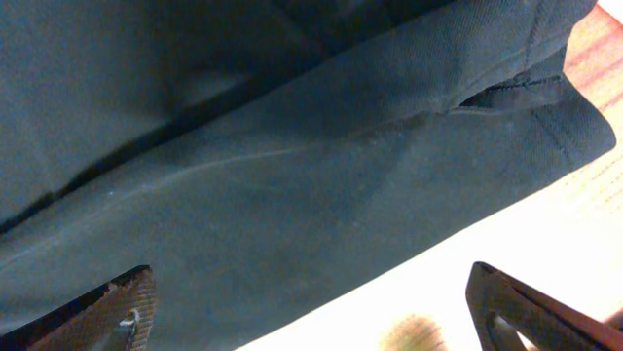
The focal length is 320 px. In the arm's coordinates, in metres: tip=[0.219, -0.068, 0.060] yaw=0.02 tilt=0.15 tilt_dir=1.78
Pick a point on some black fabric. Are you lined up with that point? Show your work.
Black fabric: pixel (271, 209)
Spot straight below the gripper: (313, 201)
Offset right in the picture ≈ -0.022 m
Offset up in the picture ≈ -0.005 m
Picture right, in the arm's axes = (cos(yaw), sin(yaw)) = (cos(0.02), sin(0.02)) = (1.000, 0.020)
Picture up, in the arm's axes = (-sin(yaw), cos(yaw)) = (-0.020, 1.000)
Move = offset right · picture right + offset up · picture up = -0.022 · (1.000, 0.020) + (-0.005) · (-0.020, 1.000) = (-0.022, -0.005) m
Goal = tip + move = (0.219, -0.068) + (-0.022, -0.005) = (0.197, -0.073) m
Distance to move = √((-0.022)² + (-0.005)²) = 0.023 m
Lined up (within 0.02 m)? 0.023 ≥ 0.02, so no
